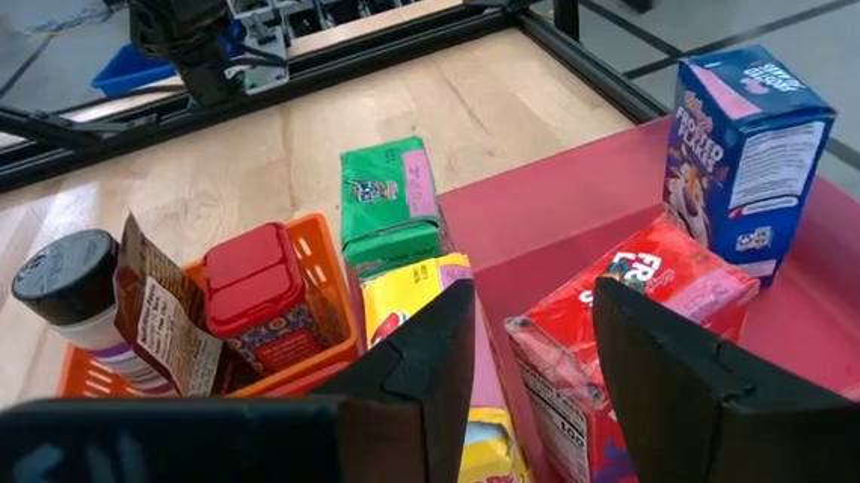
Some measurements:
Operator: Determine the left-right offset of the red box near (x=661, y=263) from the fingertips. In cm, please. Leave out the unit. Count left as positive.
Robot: -4.7
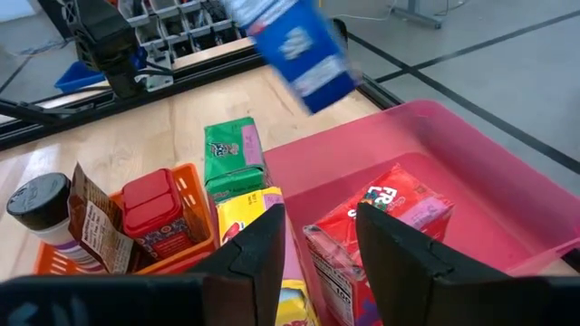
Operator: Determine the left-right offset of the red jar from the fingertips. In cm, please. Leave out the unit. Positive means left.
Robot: 11.7
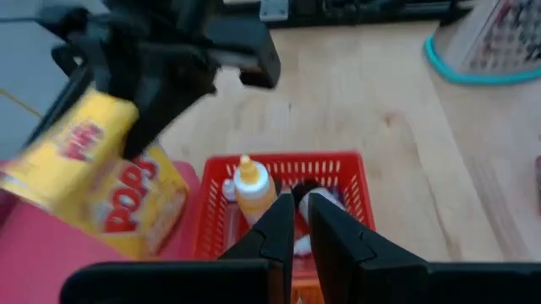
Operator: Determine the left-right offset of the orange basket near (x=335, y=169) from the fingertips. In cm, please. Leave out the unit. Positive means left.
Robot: -5.2
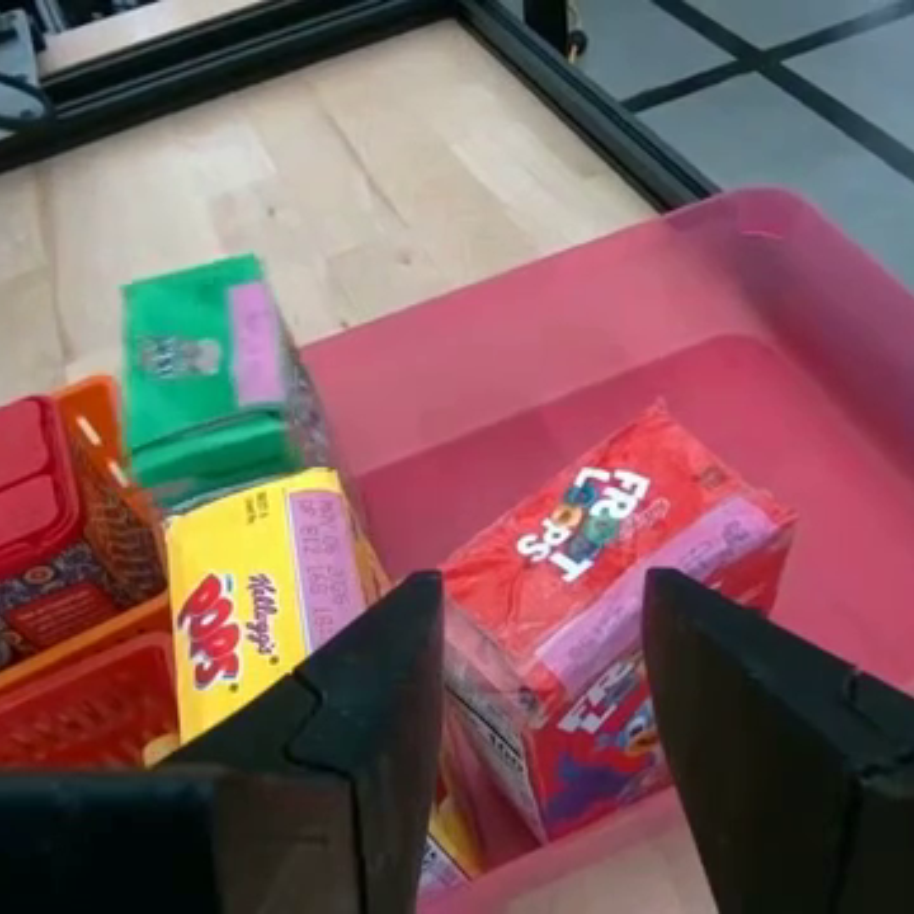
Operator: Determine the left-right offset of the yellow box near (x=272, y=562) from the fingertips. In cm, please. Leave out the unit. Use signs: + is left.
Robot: 4.8
